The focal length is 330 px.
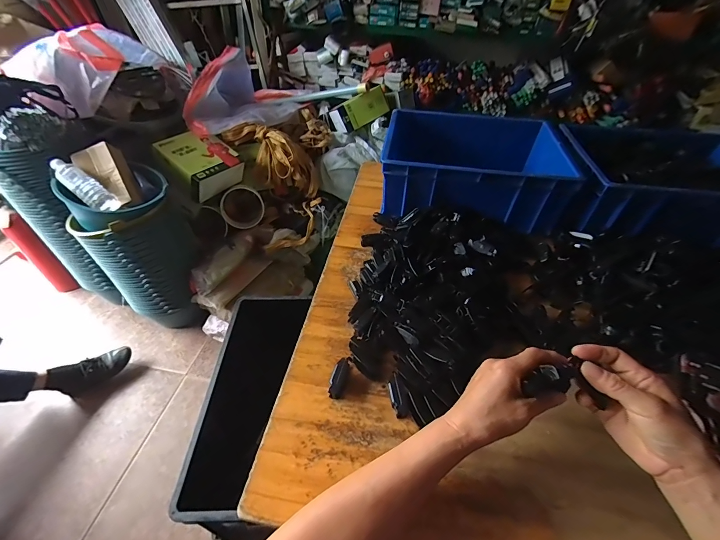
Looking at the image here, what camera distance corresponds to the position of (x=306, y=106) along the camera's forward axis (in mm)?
1544

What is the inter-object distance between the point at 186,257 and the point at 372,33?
1288 mm

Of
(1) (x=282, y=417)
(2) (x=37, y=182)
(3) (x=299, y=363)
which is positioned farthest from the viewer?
(2) (x=37, y=182)

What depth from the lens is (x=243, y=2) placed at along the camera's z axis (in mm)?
1447

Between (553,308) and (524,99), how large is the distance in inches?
54.68

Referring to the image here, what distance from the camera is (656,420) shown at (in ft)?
0.925

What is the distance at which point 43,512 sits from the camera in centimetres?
92.8

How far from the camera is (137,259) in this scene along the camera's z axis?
1.047 metres

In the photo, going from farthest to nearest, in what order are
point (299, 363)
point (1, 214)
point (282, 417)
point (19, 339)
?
point (19, 339) → point (1, 214) → point (299, 363) → point (282, 417)

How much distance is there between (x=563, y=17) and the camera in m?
1.193

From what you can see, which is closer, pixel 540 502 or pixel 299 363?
pixel 540 502

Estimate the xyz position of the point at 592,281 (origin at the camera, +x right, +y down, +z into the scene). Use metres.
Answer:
(0.365, 0.018, 0.517)

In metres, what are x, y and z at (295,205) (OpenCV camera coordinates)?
(-0.301, -0.298, 1.517)

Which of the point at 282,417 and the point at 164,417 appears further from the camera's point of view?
the point at 164,417

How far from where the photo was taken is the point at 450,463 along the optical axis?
11.44 inches

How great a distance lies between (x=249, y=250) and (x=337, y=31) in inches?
42.74

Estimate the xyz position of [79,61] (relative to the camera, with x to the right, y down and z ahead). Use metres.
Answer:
(-0.901, -0.667, 1.052)

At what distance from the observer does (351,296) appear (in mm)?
512

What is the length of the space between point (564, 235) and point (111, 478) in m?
1.368

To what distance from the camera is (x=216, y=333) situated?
4.219 feet

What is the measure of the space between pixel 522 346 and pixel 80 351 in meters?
1.622

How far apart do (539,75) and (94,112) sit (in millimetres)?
1753

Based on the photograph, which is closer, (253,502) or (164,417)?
(253,502)
